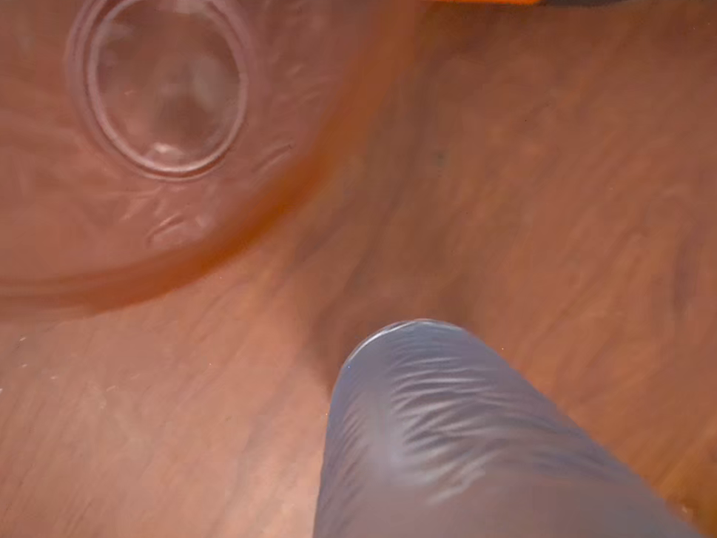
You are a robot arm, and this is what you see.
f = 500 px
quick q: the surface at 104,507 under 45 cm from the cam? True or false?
True.
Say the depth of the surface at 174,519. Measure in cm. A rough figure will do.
20 cm.
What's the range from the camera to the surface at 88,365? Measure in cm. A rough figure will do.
18 cm.
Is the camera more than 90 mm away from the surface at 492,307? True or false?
True.
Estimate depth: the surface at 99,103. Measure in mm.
168 mm.
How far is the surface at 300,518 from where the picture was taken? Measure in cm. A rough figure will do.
21 cm.
